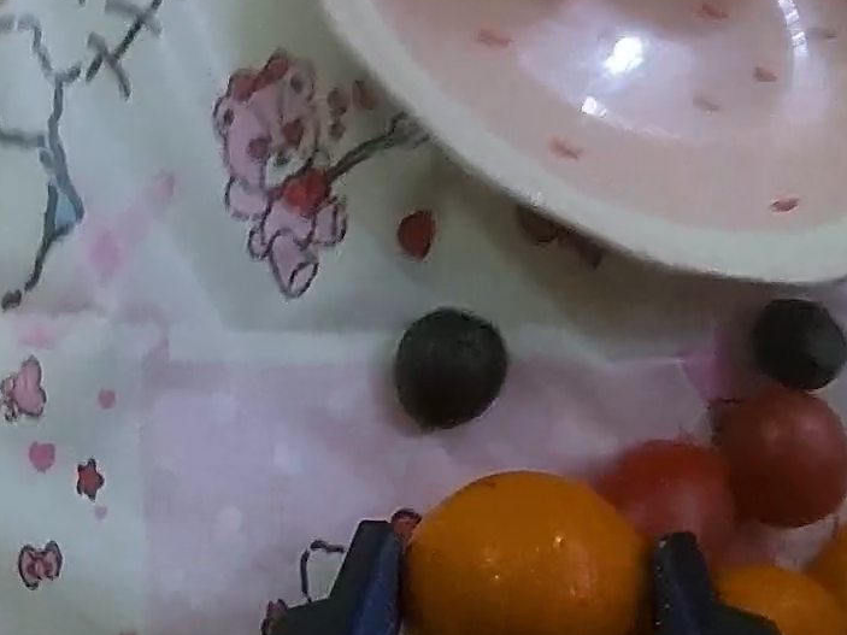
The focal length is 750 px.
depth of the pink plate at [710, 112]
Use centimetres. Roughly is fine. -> 19 cm.
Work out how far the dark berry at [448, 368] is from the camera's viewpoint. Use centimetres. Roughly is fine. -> 15 cm.
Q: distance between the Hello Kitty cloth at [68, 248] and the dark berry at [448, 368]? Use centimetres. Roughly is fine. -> 8 cm.
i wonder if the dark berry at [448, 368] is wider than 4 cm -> Nope.
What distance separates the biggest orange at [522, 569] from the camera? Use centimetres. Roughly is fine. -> 11 cm.
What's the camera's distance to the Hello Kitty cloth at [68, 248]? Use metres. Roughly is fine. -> 0.12 m.
